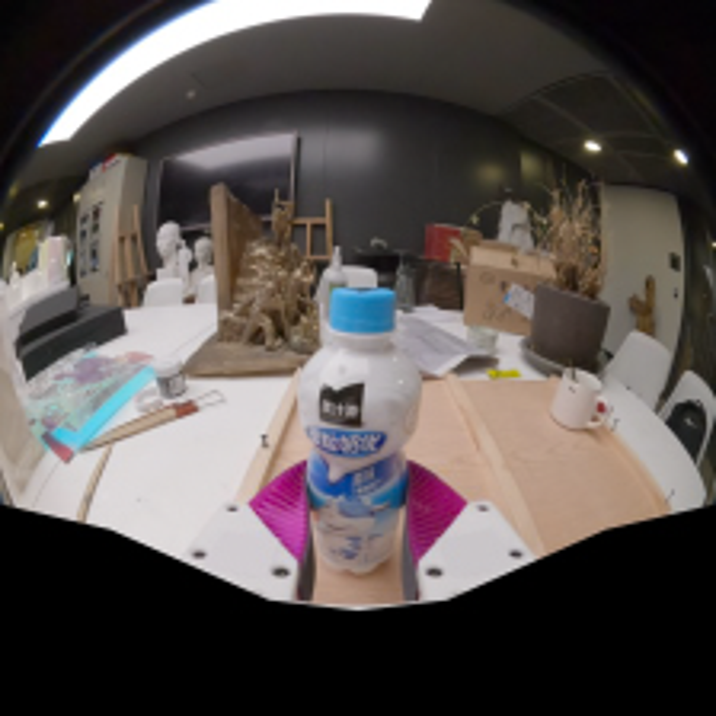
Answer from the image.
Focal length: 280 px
Prompt: Tapping the dark pot at 567,330 on its left edge sends it which way, away from the centre or toward the centre of the image?
A. toward the centre B. away from the centre
Response: B

Prompt: If the photo were rotated a quarter turn clockwise, would the cardboard box at 490,273 end up nearer the bottom or top?
A. bottom B. top
Response: A

